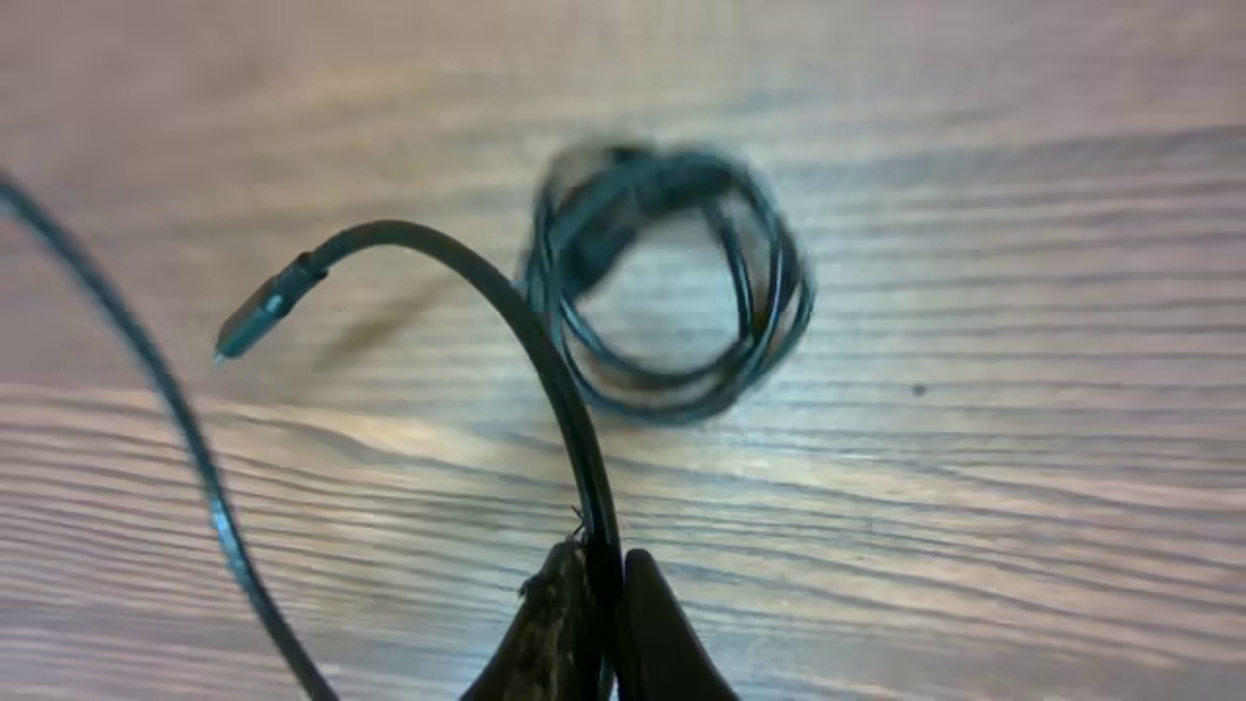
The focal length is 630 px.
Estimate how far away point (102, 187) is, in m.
0.222
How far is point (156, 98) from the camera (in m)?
0.223
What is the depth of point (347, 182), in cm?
21.7
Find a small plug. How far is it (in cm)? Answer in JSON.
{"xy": [265, 308], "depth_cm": 21.4}
